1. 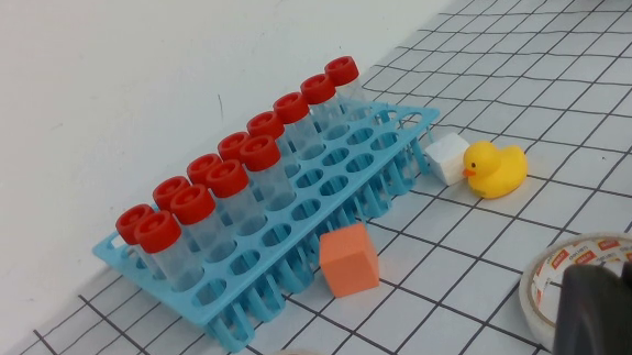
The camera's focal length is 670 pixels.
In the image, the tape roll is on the right.
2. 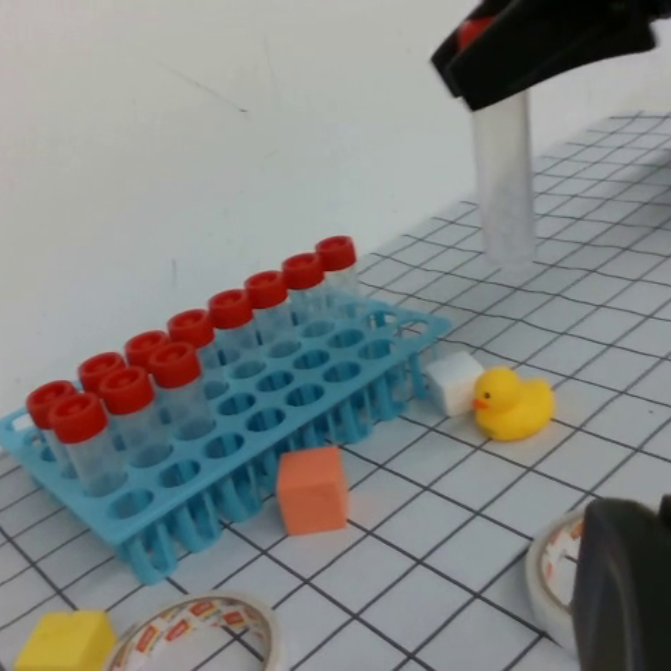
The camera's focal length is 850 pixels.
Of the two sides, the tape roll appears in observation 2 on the left.
